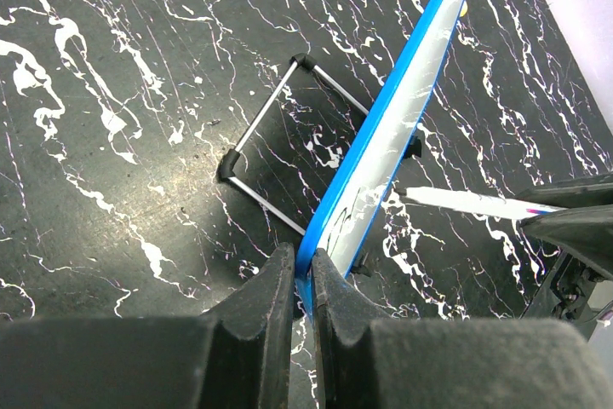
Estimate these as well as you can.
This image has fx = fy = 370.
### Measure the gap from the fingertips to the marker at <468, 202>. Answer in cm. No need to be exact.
9 cm

